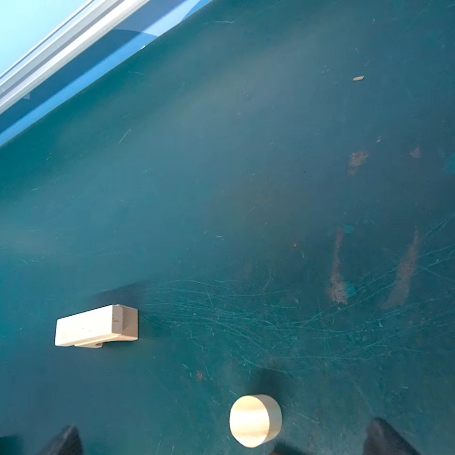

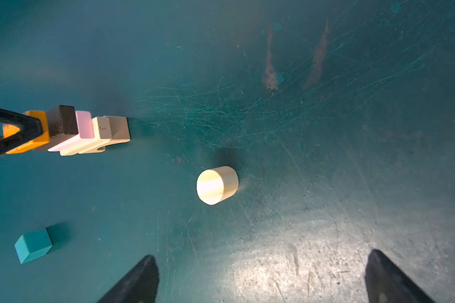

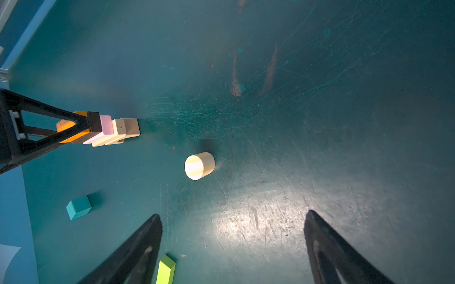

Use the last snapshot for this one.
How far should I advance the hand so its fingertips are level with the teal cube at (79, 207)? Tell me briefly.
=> Approx. 0.181m.
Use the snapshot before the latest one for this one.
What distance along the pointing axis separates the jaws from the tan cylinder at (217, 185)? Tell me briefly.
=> 0.109m along the approach axis.
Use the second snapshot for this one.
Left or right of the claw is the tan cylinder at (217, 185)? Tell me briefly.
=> left
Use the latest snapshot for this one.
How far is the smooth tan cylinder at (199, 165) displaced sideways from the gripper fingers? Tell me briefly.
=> 0.035m left.
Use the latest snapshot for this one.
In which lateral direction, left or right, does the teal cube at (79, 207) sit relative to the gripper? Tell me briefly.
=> The teal cube at (79, 207)? left.
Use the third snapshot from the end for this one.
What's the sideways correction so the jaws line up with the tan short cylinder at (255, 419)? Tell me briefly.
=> 0.030m right or so.
